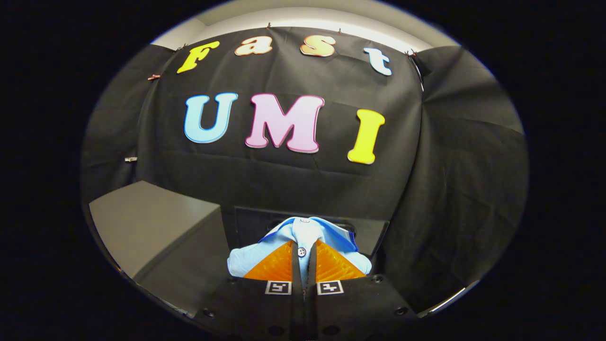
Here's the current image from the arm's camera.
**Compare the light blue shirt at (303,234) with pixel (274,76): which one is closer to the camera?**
the light blue shirt at (303,234)

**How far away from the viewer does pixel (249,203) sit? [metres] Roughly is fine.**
0.77 metres

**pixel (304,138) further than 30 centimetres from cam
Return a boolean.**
true

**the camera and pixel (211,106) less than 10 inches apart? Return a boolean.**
false

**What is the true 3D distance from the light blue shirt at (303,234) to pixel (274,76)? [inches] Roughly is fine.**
32 inches

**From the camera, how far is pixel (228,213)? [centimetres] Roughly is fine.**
77 centimetres

